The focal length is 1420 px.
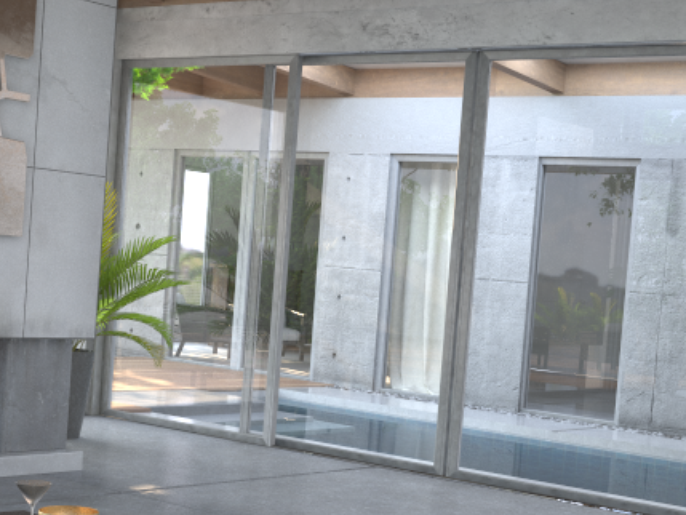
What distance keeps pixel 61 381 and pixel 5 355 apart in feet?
1.35

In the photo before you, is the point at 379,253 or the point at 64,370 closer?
the point at 64,370

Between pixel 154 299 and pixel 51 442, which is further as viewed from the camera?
pixel 154 299

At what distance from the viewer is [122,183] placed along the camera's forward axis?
11102mm

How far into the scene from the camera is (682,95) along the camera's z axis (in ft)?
26.7

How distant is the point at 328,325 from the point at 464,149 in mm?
1605

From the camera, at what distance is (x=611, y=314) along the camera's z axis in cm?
835

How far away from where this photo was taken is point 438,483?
8765 mm

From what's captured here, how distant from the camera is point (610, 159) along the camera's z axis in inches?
332

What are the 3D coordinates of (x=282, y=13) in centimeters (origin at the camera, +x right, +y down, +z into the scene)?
(-41, -167, 999)

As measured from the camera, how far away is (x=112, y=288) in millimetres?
9534

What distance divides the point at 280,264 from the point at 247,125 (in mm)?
1056

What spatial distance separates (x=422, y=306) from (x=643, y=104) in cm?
199

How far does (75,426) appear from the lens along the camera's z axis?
9683 mm

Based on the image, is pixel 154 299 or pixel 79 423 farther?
pixel 154 299

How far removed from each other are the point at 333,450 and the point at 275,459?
514 mm

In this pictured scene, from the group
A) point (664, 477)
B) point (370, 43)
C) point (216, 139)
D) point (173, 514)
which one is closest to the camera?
point (173, 514)

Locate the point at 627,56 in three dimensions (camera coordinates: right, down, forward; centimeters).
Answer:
(169, -119, 838)

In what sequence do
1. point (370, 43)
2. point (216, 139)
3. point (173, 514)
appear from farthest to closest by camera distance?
point (216, 139)
point (370, 43)
point (173, 514)

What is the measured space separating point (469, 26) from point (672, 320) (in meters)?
2.30

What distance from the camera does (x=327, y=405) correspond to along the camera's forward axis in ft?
32.0

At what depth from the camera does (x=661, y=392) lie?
8.11m

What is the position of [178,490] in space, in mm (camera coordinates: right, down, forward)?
(-909, 1291, 7882)
